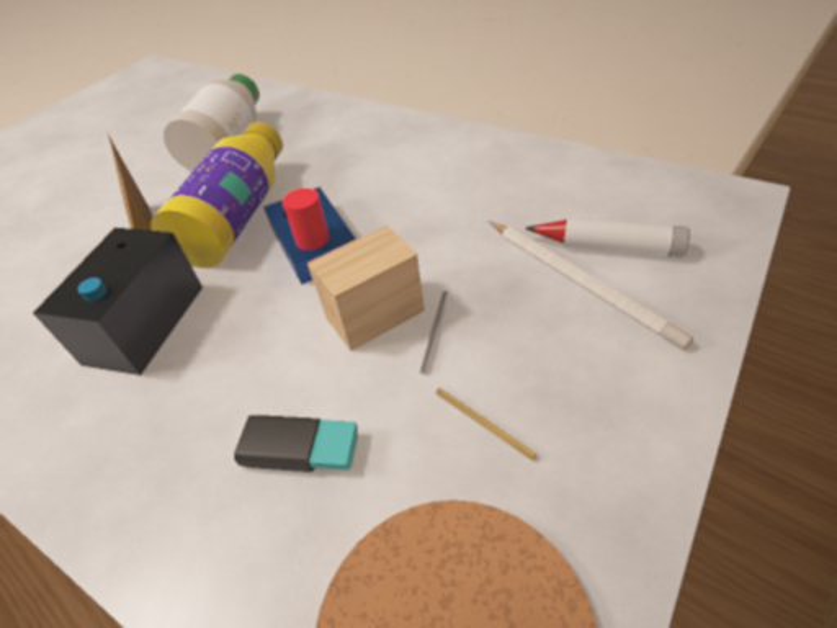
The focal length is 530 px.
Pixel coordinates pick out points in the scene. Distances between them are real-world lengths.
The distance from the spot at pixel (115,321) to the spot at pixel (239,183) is 125 mm.
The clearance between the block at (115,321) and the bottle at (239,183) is 16 mm.
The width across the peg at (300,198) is 21 mm.
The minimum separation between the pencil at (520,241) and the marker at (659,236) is 4 mm.
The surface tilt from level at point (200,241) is 90°.
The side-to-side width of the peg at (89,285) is 11 mm.
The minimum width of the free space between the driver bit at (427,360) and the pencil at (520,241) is 58 mm.
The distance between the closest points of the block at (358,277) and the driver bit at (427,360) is 8 mm.
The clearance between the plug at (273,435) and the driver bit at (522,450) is 42 mm.
